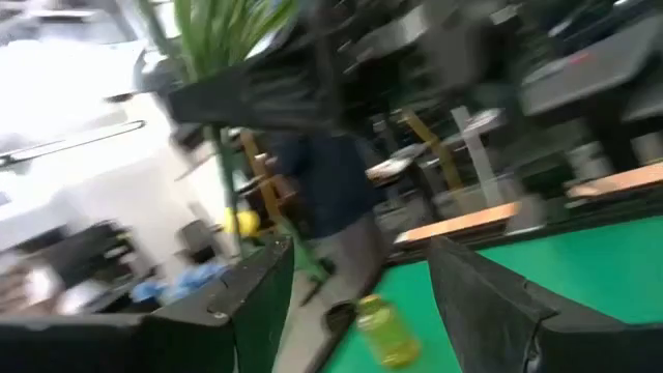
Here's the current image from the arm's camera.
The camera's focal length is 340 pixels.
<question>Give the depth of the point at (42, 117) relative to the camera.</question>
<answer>131.5 in.</answer>
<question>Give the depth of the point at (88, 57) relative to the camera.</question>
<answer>110.6 in.</answer>
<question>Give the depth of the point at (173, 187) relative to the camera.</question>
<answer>158.6 in.</answer>
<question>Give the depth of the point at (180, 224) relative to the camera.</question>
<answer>158.2 in.</answer>
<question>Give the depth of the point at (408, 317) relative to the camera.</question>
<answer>22.8 in.</answer>
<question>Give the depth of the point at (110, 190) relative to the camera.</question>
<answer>146.2 in.</answer>
